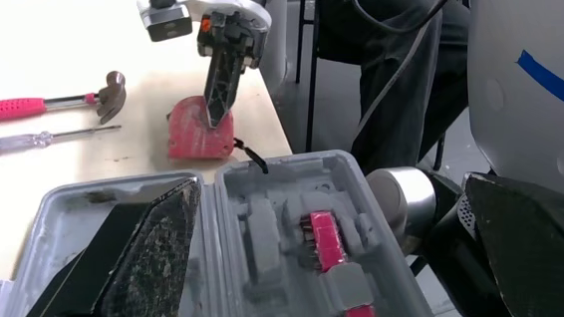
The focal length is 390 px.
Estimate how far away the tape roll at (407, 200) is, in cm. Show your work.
Actual size ≈ 7.0 cm
Edge pixels: (392, 169), (423, 230)
Size in the image = √((423 - 392)² + (230 - 169)²) = 68 px
Depth = focal length · actual size / size in the image = 390 · 7.0 / 68 = 40.1 cm
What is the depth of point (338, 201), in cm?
29.8
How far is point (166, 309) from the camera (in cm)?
7.7
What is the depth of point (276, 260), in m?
0.261
